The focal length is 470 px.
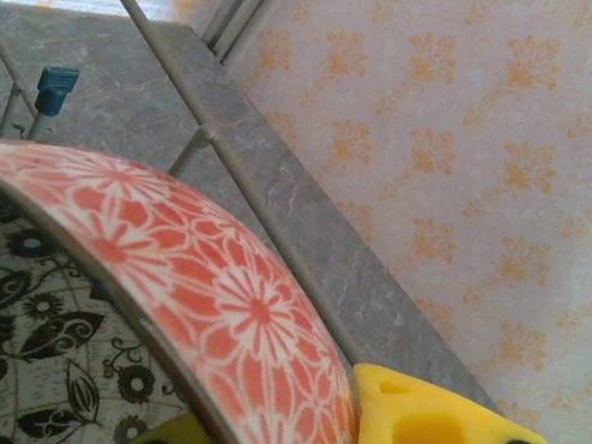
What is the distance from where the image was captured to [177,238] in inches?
2.46

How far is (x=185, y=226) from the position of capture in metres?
0.065

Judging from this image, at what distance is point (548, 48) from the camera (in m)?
0.394

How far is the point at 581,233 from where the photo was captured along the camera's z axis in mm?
417

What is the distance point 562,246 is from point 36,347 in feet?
1.460

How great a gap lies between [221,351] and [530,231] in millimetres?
455

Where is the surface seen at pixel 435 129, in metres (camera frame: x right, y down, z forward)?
(0.143, -0.095, 0.467)

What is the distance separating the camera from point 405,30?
45.8 cm

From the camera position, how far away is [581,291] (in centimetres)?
43.0

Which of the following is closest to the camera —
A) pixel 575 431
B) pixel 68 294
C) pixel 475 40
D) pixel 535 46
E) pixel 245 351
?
pixel 245 351

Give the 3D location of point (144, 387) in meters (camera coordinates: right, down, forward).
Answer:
(-0.036, 0.040, 0.116)

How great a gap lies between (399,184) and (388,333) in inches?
6.69

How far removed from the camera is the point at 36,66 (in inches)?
13.81

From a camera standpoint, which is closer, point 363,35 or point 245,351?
point 245,351

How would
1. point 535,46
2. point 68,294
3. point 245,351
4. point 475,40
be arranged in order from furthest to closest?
1. point 475,40
2. point 535,46
3. point 68,294
4. point 245,351

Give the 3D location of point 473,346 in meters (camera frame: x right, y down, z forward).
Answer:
(0.197, 0.137, 0.505)

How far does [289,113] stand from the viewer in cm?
55.8

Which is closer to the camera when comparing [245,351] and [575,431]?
[245,351]

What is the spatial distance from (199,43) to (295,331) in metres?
0.506

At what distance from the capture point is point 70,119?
341mm

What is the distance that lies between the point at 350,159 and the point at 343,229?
101 millimetres

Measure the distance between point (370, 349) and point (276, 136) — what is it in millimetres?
240

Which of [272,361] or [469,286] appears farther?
[469,286]
